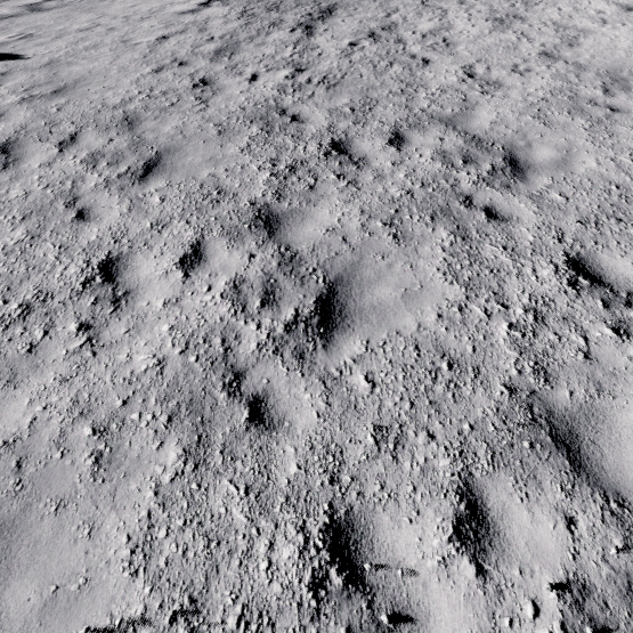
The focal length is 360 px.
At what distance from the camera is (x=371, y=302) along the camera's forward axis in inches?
166

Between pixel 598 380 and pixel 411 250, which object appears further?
pixel 411 250

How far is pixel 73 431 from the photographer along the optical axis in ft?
11.1

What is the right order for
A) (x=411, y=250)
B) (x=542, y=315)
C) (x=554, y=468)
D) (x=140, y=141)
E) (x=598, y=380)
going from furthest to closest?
(x=140, y=141), (x=411, y=250), (x=542, y=315), (x=598, y=380), (x=554, y=468)

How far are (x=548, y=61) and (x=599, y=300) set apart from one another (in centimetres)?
713

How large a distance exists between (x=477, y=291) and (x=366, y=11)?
459 inches

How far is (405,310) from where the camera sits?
4.13 m

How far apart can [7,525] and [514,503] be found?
413cm

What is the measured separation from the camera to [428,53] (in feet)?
29.4

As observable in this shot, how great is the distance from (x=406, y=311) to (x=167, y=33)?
11384mm

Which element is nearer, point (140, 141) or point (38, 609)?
point (38, 609)

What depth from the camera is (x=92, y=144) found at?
6435 mm

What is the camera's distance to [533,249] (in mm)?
4655

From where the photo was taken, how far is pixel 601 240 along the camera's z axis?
184 inches

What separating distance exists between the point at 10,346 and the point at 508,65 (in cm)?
1050

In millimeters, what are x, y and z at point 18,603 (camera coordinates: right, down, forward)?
(-2184, 2109, 2664)

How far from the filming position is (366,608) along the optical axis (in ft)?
8.59

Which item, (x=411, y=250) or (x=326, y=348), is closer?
(x=326, y=348)

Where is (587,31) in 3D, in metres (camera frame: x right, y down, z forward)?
(6.78, -7.12, 9.16)

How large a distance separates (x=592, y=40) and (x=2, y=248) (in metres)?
12.8

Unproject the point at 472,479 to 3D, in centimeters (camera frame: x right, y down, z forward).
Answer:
(132, 138, 309)

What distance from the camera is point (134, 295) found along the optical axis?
4.33 metres

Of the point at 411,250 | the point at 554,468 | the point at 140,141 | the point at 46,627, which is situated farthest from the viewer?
the point at 140,141
